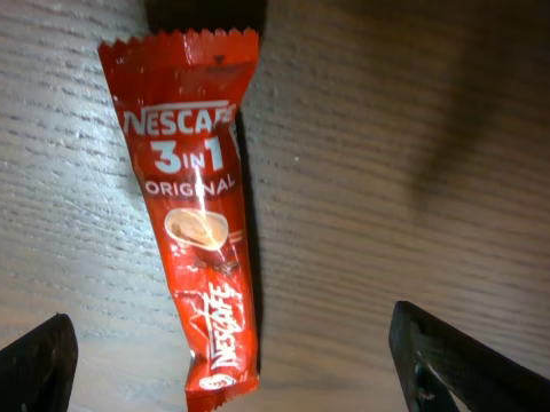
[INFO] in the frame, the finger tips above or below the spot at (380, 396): above
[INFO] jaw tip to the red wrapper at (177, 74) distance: 0.065m
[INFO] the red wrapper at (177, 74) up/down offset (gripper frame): 0.063m up
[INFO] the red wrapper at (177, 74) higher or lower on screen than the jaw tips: higher
